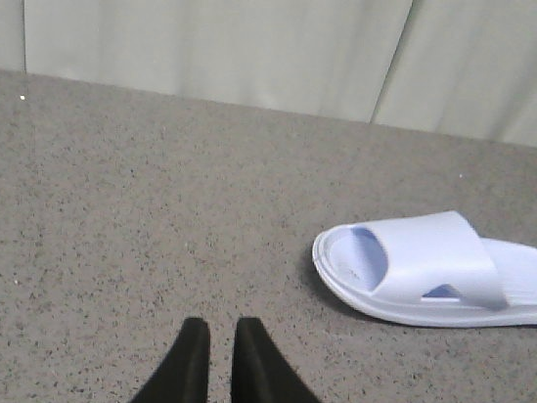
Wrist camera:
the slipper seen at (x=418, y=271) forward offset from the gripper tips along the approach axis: 21.3 centimetres.
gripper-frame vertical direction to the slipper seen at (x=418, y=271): Down.
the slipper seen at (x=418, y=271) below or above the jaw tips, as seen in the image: Above.
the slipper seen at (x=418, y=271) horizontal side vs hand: Right.
